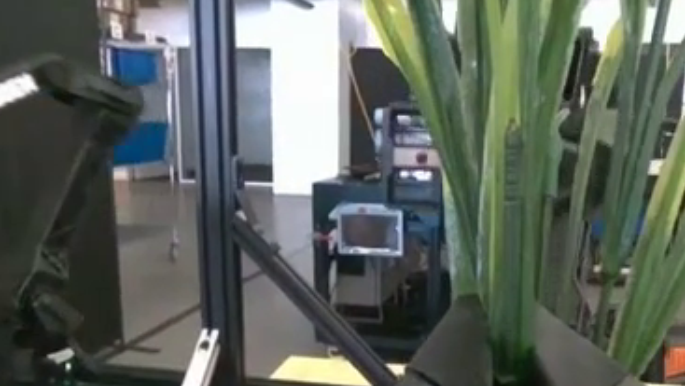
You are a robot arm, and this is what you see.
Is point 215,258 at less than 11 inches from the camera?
no
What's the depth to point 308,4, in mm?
4382 millimeters
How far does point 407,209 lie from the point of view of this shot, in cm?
256.8 centimeters
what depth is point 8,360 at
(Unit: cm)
75.0 centimeters
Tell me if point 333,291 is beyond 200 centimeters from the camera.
yes
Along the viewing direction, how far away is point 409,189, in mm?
2567 millimeters
